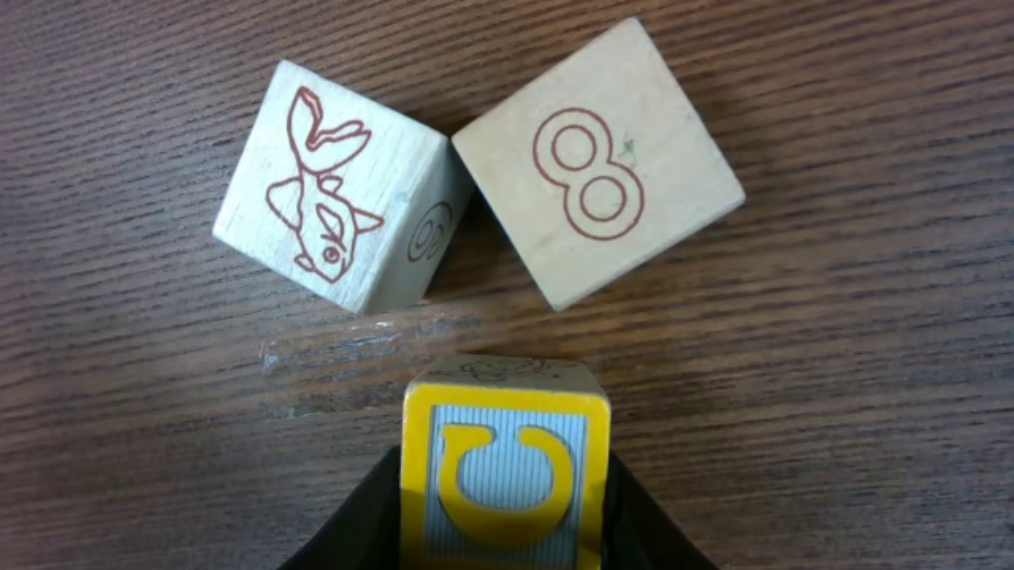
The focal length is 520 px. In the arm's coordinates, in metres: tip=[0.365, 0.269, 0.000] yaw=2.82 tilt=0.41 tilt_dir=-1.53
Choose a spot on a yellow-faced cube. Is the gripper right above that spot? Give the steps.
Yellow-faced cube: at (504, 437)
Where the gripper would land: (500, 472)
Error right in the image ≈ 0.004 m
Error up in the image ≈ 0.014 m
Image right, in the arm's axes = (cos(yaw), sin(yaw)) = (cos(2.82), sin(2.82)) = (-0.949, 0.316)
Image up, in the arm's axes = (-sin(yaw), cos(yaw)) = (-0.316, -0.949)
Move = error right × image right + error up × image up = 0.004 × (-0.949, 0.316) + 0.014 × (-0.316, -0.949) = (-0.008, -0.012) m
New position = tip + move = (0.365, 0.269) + (-0.008, -0.012) = (0.357, 0.257) m
Distance to move = √((-0.008)² + (-0.012)²) = 0.014 m
Lined up (within 0.02 m)? 0.014 < 0.02, so yes
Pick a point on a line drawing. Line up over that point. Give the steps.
Line drawing: at (325, 222)
Where the gripper would land: (500, 472)
Error right in the image ≈ -0.023 m
Error up in the image ≈ 0.045 m
Image right, in the arm's axes = (cos(yaw), sin(yaw)) = (cos(2.82), sin(2.82)) = (-0.949, 0.316)
Image up, in the arm's axes = (-sin(yaw), cos(yaw)) = (-0.316, -0.949)
Move = error right × image right + error up × image up = -0.023 × (-0.949, 0.316) + 0.045 × (-0.316, -0.949) = (0.008, -0.050) m
New position = tip + move = (0.365, 0.269) + (0.008, -0.050) = (0.373, 0.219) m
Distance to move = √(0.008² + (-0.050)²) = 0.051 m
Lined up before the move (within 0.02 m)? 0.051 ≥ 0.02, so no
